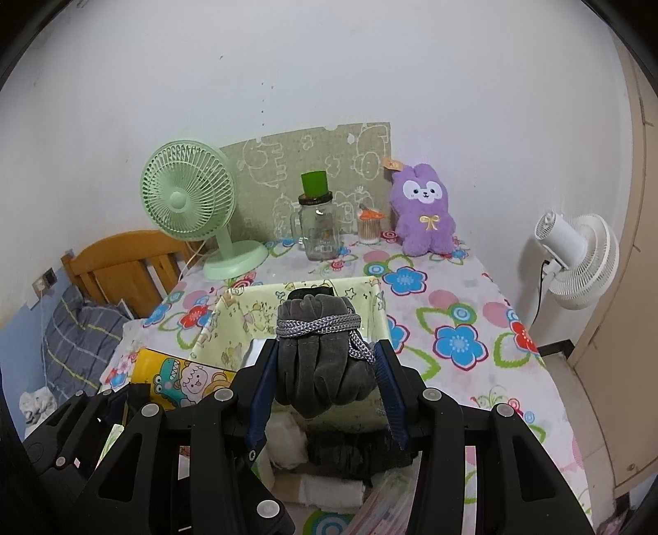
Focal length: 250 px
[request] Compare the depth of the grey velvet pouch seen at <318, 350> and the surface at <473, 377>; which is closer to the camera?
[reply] the grey velvet pouch seen at <318, 350>
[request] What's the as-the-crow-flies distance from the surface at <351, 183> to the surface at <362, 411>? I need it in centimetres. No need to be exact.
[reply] approximately 53 cm
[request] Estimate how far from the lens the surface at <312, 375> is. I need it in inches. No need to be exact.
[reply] approximately 4 in
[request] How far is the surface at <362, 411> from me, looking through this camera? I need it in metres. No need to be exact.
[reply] approximately 0.19 m
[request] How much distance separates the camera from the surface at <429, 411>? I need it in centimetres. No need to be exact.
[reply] approximately 7 cm
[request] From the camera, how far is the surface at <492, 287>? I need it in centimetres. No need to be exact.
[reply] approximately 39 cm
